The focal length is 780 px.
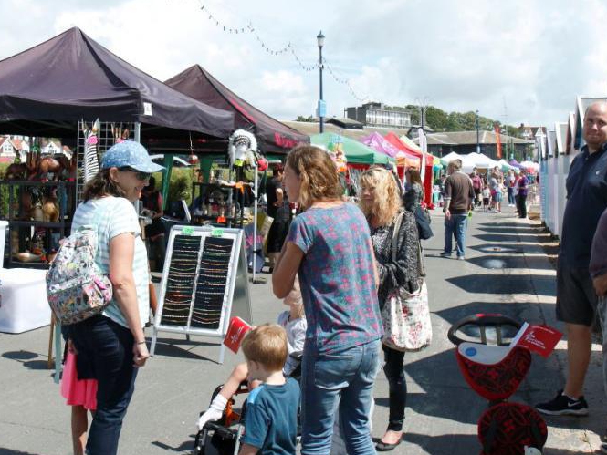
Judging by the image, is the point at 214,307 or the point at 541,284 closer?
the point at 214,307

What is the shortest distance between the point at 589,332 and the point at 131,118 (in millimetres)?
5196

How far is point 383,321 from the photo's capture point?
15.0ft

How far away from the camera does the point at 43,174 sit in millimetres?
10648

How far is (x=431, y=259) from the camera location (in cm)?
1546

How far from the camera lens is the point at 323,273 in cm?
323

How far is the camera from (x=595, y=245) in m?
4.60

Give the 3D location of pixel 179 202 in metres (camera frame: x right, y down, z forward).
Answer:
(-1.99, -0.40, 12.40)

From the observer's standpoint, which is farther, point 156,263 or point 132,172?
point 156,263

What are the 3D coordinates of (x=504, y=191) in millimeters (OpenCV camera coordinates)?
(12686, -2356, 50502)

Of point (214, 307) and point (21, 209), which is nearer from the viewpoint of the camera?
point (214, 307)

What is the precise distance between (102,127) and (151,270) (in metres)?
3.34

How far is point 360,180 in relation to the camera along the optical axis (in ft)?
16.4

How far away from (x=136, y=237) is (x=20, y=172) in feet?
26.7

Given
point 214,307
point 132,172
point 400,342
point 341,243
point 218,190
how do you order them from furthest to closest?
point 218,190 → point 214,307 → point 400,342 → point 132,172 → point 341,243

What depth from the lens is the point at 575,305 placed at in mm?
5291

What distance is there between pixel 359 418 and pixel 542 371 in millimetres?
3840

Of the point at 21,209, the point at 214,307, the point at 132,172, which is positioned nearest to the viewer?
the point at 132,172

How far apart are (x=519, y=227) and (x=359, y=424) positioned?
2407 cm

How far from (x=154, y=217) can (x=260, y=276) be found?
1.90 meters

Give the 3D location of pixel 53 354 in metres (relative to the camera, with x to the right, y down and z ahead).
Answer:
(-2.17, 1.10, 6.69)

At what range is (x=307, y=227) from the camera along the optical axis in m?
3.19

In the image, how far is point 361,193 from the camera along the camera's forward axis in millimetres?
4640
